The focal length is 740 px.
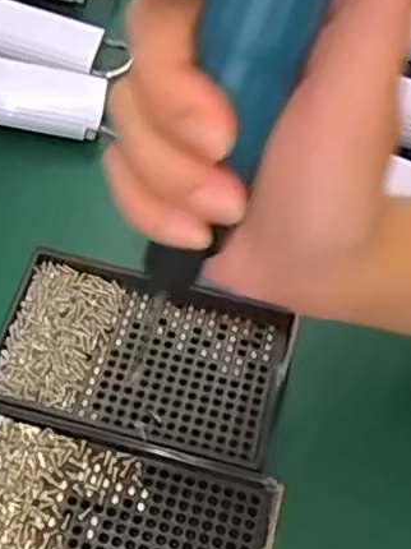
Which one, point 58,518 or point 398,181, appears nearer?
point 58,518

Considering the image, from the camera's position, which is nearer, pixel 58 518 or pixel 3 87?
pixel 58 518

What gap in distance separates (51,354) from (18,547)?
95 mm

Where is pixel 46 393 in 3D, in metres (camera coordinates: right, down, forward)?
(-0.076, 0.057, 0.344)

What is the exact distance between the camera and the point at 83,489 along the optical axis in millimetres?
321

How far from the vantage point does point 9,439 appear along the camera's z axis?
326 millimetres

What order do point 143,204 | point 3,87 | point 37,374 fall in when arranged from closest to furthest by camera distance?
1. point 143,204
2. point 37,374
3. point 3,87

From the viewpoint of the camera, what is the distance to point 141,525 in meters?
0.317

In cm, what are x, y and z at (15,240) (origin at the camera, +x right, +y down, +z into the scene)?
(-11.8, -2.1, 45.5)

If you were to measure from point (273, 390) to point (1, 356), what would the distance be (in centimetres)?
13.2

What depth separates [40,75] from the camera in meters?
0.454

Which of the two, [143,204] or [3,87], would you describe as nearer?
[143,204]

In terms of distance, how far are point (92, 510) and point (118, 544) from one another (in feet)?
0.062

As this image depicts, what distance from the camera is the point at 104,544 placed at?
1.015 feet

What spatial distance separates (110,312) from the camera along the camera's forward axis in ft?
1.236

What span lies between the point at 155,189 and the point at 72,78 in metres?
0.251

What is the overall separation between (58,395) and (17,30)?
9.69 inches

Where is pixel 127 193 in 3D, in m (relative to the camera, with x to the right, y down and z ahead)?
(-0.025, -0.025, 0.236)

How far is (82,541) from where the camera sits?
1.010ft

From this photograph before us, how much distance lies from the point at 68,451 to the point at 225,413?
0.077 meters

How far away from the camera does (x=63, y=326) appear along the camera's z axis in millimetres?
366

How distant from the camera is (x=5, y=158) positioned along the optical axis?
0.459m

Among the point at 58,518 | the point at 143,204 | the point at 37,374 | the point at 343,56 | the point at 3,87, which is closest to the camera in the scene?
the point at 343,56
